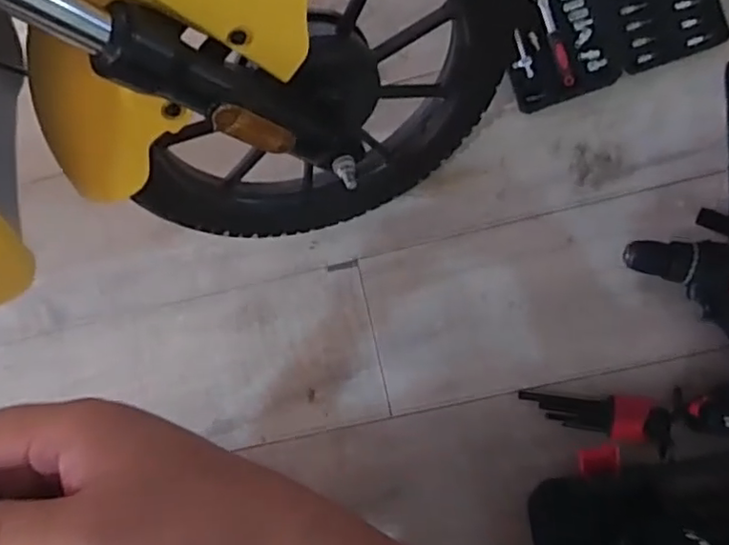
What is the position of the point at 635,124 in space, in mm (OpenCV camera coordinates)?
(312, -169, 698)

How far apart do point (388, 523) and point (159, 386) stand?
33.2cm

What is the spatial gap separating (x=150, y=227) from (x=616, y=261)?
1.873ft

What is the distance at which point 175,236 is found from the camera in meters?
0.781

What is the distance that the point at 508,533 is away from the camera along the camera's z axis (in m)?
0.674

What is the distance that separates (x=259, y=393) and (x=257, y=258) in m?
0.167

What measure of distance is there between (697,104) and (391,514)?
1.927 ft

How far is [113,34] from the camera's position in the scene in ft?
1.199

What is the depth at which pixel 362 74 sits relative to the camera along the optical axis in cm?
54.8

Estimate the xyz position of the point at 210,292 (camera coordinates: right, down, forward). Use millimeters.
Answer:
(-193, 27, 772)

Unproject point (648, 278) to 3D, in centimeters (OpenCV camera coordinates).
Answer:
(32.3, 0.8, 67.2)

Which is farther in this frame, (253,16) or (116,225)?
(116,225)

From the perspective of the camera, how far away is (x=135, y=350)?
2.549ft

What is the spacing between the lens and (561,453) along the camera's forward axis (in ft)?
2.233

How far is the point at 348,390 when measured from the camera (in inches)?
28.64

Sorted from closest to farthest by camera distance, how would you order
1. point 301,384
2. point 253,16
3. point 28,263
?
point 253,16, point 28,263, point 301,384

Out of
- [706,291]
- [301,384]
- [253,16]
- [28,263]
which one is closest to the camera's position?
[253,16]

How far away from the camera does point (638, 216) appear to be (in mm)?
696

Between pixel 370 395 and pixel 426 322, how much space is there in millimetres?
113

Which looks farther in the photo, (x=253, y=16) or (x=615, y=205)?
(x=615, y=205)

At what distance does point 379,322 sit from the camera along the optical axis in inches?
28.92

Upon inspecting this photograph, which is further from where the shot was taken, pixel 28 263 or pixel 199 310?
pixel 199 310

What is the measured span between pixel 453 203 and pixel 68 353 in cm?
51.8
